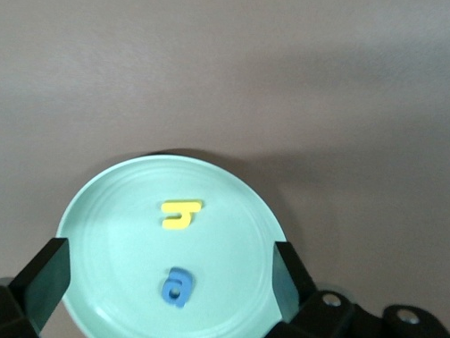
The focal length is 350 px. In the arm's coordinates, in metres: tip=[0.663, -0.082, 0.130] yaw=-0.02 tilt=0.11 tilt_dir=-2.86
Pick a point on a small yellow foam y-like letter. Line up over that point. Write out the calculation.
Small yellow foam y-like letter: pixel (184, 207)
Where the gripper would land: (198, 182)
Offset right in the picture: about -0.012 m
Offset up in the picture: about -0.021 m
Picture right, in the arm's axes = (cos(yaw), sin(yaw)) = (cos(-0.02), sin(-0.02)) = (1.000, -0.020)
Picture up, in the arm's axes = (-sin(yaw), cos(yaw)) = (0.020, 1.000)
Move = offset right * picture right + offset up * picture up = -0.012 * (1.000, -0.020) + (-0.021) * (0.020, 1.000) = (-0.012, -0.021) m
Goal = tip + move = (0.663, -0.082) + (-0.012, -0.021) = (0.651, -0.103) m
Length of the move = sqrt((-0.012)^2 + (-0.021)^2) = 0.024 m
Lined up to begin with (within 0.02 m)? 0.024 >= 0.02, so no
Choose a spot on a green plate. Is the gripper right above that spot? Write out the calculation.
Green plate: pixel (124, 255)
Where the gripper would land: (198, 182)
Offset right in the picture: about -0.069 m
Offset up in the picture: about -0.070 m
Picture right, in the arm's axes = (cos(yaw), sin(yaw)) = (cos(-0.02), sin(-0.02)) = (1.000, -0.020)
Picture up, in the arm's axes = (-sin(yaw), cos(yaw)) = (0.020, 1.000)
Move = offset right * picture right + offset up * picture up = -0.069 * (1.000, -0.020) + (-0.070) * (0.020, 1.000) = (-0.070, -0.069) m
Goal = tip + move = (0.663, -0.082) + (-0.070, -0.069) = (0.593, -0.151) m
Length of the move = sqrt((-0.070)^2 + (-0.069)^2) = 0.098 m
Lined up (within 0.02 m)? 0.098 >= 0.02, so no
